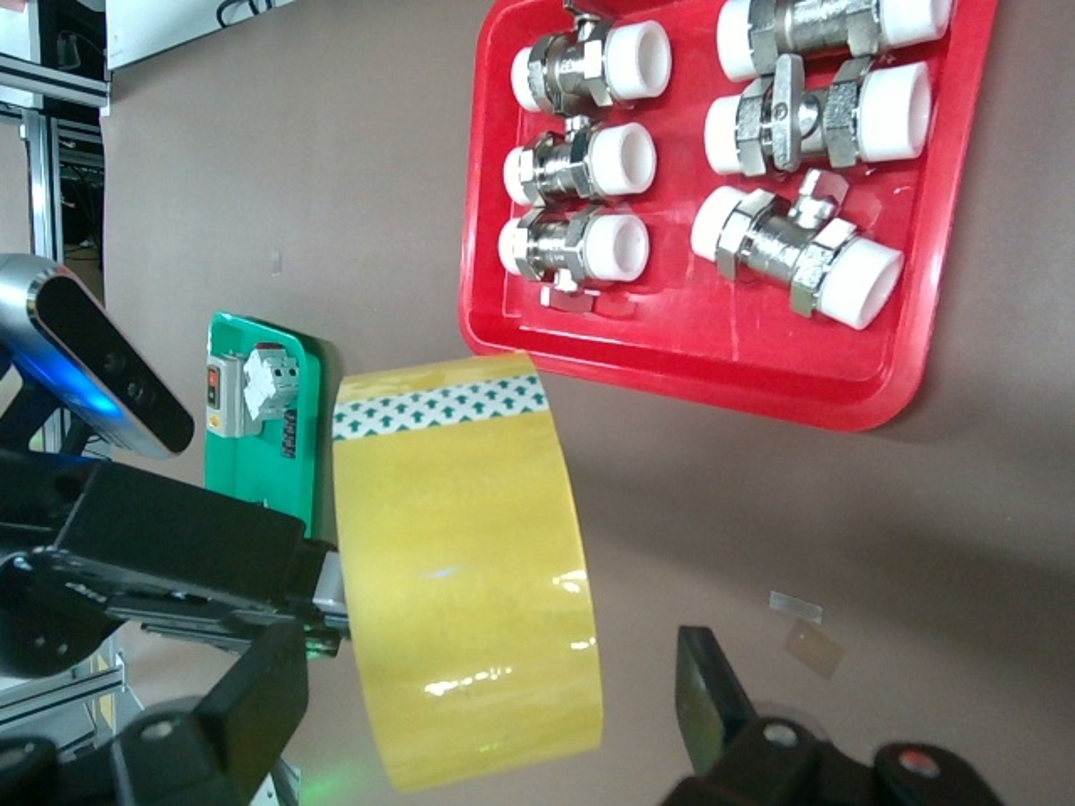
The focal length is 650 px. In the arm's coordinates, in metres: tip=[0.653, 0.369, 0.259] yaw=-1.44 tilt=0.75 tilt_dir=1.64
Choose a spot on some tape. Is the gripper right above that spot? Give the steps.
Tape: pixel (462, 588)
Spot straight below the gripper: (498, 642)
Gap right in the image ~ 0.006 m, after correcting for the viewing angle (in raw pixels, the point is left of the landing spot)
Gap up in the image ~ 0.020 m
Image right, in the arm's axes = (cos(yaw), sin(yaw)) = (cos(-1.44), sin(-1.44)) = (0.130, -0.991)
Image up, in the arm's axes = (-sin(yaw), cos(yaw)) = (0.991, 0.130)
Move = gap right * image right + gap up * image up = 0.006 * (0.130, -0.991) + 0.020 * (0.991, 0.130) = (0.021, -0.003) m
New position = tip + move = (0.653, 0.369) + (0.021, -0.003) = (0.674, 0.366) m
Length of the move = sqrt(0.021**2 + (-0.003)**2) = 0.021 m
Lined up (within 0.02 m)? 0.021 >= 0.02, so no
